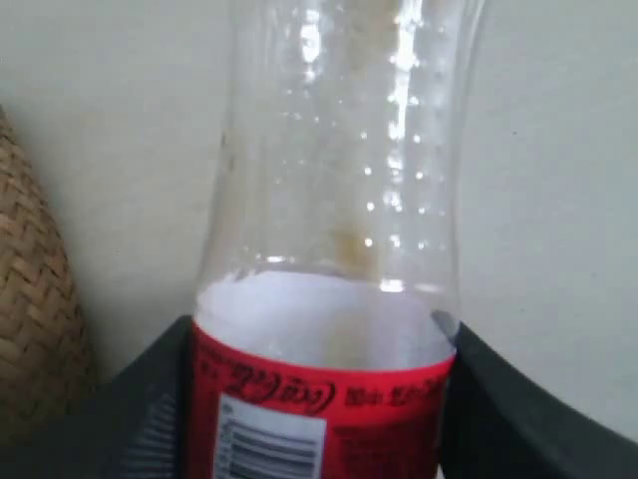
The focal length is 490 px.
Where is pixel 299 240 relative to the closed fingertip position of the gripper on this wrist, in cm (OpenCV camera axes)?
(-0.5, -2.5, 2.6)

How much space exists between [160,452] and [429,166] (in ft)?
0.31

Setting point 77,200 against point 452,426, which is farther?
point 77,200

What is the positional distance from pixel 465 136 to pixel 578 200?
3.3 cm

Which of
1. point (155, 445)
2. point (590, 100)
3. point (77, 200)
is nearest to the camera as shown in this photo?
point (155, 445)

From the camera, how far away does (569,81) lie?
0.414ft

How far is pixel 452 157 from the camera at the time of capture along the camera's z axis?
135mm

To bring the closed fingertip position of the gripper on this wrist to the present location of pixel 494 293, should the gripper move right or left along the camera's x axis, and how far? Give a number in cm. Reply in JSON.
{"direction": "right", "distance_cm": 4.9}

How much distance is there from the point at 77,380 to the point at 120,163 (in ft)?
0.24

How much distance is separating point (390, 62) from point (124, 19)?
0.306 ft

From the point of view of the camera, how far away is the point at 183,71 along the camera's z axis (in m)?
0.16

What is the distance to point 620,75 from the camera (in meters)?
0.12

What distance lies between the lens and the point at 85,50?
0.17 metres

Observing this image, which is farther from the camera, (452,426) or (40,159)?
(40,159)

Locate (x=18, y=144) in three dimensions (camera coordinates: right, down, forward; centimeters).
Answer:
(-10.5, -2.6, 17.5)

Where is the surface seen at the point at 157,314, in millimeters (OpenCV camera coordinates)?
(-55, 33, 169)

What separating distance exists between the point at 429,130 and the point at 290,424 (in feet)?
0.28

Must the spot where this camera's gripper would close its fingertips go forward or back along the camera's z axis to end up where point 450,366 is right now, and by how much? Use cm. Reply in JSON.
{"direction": "back", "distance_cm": 2.3}

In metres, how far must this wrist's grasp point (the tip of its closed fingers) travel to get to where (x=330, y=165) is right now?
0.05

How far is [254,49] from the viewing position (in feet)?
0.49

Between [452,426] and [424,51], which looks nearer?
[452,426]

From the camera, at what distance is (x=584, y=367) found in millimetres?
129

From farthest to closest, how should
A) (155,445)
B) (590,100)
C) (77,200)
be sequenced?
(77,200) → (590,100) → (155,445)

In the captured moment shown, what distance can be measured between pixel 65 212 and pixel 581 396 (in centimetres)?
17.4

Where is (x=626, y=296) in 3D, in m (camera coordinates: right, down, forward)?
(0.078, 0.020, 0.125)

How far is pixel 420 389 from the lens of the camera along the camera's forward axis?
0.09m

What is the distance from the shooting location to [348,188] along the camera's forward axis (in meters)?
0.14
